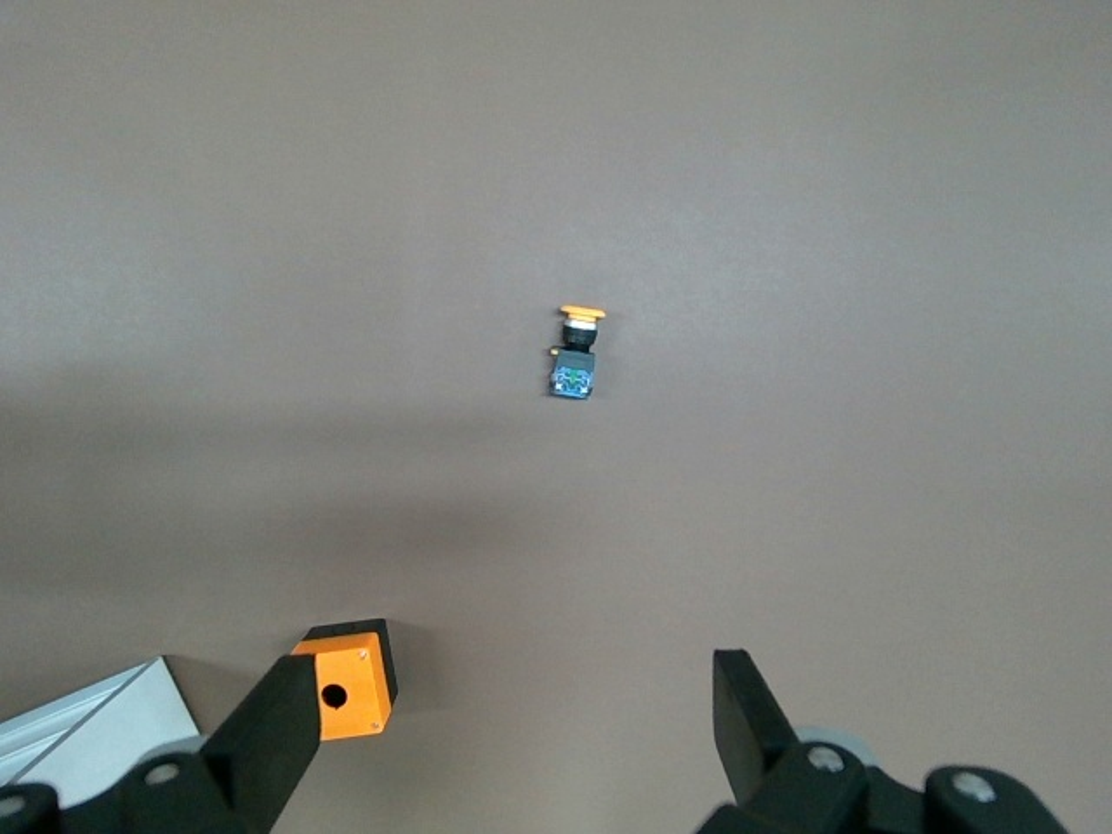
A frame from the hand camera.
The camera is 0.60 m above the tabletop.
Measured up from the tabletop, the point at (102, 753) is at 0.12 m.
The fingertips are 0.44 m off the tabletop.
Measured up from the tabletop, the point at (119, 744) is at 0.10 m.
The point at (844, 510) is 0.00 m above the tabletop.
